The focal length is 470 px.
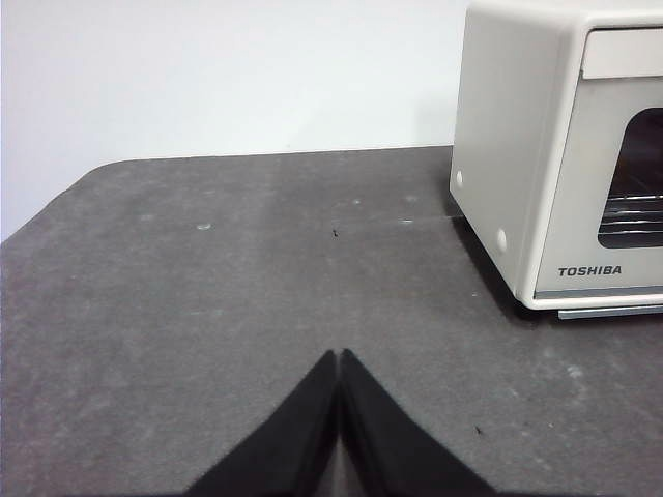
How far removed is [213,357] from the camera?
12.90 inches

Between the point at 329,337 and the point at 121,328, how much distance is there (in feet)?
0.527

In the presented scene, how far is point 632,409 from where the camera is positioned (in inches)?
10.87

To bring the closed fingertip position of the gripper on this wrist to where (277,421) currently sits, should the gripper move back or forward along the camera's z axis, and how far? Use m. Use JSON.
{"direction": "back", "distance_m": 0.037}

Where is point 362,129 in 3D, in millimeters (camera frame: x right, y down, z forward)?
(35, -184, 726)

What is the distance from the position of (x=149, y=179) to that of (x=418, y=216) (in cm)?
38.0

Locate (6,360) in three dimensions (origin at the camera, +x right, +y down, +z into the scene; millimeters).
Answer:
(-236, 79, 334)

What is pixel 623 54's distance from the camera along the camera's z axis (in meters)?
0.239

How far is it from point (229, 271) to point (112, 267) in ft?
0.371

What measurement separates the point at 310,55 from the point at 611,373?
55.4 cm

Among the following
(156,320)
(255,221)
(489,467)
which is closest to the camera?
(489,467)

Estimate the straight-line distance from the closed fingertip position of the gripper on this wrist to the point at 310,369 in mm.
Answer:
198

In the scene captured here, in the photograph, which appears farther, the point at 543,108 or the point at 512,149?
the point at 512,149

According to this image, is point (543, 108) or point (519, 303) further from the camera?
point (519, 303)

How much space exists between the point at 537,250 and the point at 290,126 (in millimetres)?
499

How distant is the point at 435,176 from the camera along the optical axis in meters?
0.623

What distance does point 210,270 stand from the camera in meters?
0.433

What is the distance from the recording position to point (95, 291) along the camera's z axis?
409 millimetres

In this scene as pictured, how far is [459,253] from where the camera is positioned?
0.443 meters

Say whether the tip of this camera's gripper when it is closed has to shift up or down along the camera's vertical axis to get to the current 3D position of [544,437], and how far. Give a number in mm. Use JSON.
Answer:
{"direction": "down", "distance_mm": 75}

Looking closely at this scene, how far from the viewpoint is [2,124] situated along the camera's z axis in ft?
2.244

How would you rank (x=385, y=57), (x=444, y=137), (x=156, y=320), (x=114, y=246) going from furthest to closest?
1. (x=444, y=137)
2. (x=385, y=57)
3. (x=114, y=246)
4. (x=156, y=320)

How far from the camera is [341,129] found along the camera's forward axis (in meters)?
0.725

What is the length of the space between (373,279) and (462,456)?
7.17 inches

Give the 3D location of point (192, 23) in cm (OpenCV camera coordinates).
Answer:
(-20.0, -30.7, 64.2)

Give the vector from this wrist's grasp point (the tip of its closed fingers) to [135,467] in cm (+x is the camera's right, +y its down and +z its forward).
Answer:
(-11.1, 8.8, 13.1)

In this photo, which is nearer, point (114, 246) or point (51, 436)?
point (51, 436)
